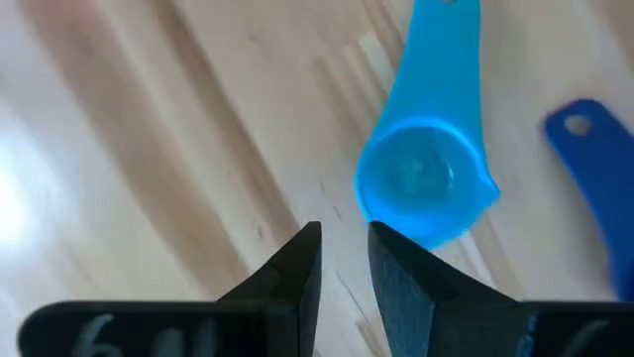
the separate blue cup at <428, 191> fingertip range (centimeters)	8
